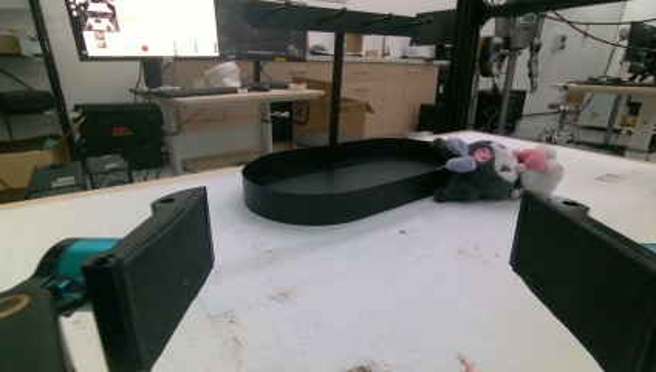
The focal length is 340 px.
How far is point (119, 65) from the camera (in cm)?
250.2
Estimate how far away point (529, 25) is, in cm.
299.6
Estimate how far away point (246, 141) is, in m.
2.087
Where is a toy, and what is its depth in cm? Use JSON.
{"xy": [486, 166], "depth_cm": 34.7}
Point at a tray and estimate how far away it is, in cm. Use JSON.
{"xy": [322, 185], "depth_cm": 39.9}
